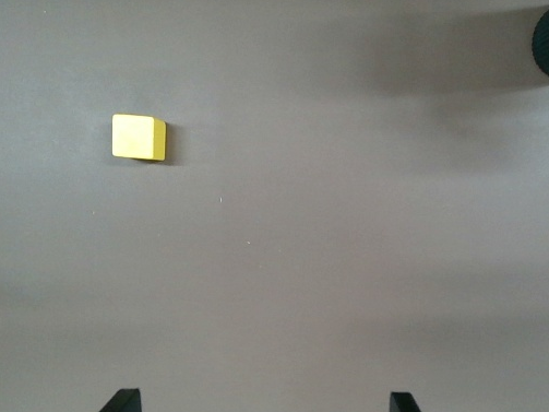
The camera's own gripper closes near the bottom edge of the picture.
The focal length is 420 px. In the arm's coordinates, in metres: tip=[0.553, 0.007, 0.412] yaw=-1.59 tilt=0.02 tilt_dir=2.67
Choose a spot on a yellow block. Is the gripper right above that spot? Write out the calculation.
Yellow block: at (138, 134)
Where the gripper would land: (289, 251)
Offset right in the picture ≈ -0.176 m
Offset up in the picture ≈ 0.151 m
Picture right, in the arm's axes = (cos(yaw), sin(yaw)) = (cos(-1.59), sin(-1.59)) = (-0.019, -1.000)
Picture up, in the arm's axes = (-sin(yaw), cos(yaw)) = (1.000, -0.019)
Move = offset right · picture right + offset up · picture up = -0.176 · (-0.019, -1.000) + 0.151 · (1.000, -0.019) = (0.154, 0.173) m
New position = tip + move = (0.553, 0.007) + (0.154, 0.173) = (0.707, 0.180) m
Distance to move = √(0.154² + 0.173²) = 0.232 m
Lined up (within 0.02 m)? 0.232 ≥ 0.02, so no
